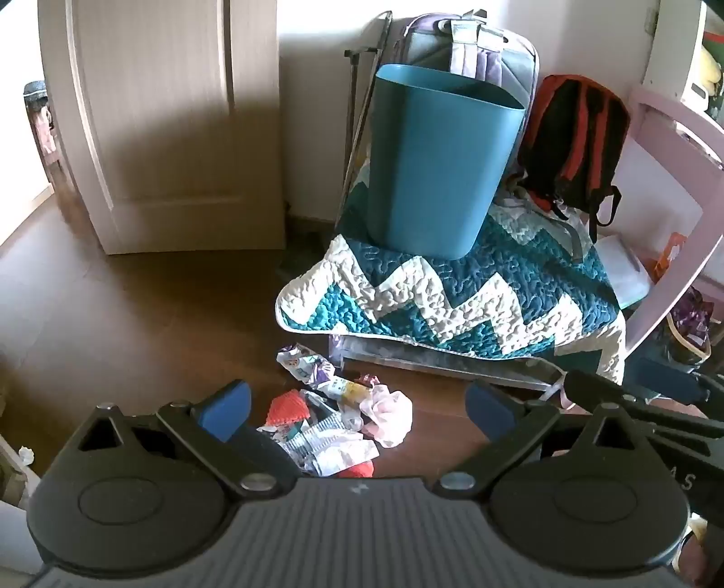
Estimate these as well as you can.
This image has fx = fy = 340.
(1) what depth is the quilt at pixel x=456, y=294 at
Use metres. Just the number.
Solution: 0.56
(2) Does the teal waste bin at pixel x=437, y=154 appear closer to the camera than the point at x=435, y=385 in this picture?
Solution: Yes.
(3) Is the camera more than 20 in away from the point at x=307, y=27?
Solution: Yes.
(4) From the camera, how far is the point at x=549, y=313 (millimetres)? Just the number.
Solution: 549
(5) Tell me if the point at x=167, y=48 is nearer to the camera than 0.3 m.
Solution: No.
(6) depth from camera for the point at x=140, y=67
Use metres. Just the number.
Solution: 0.62
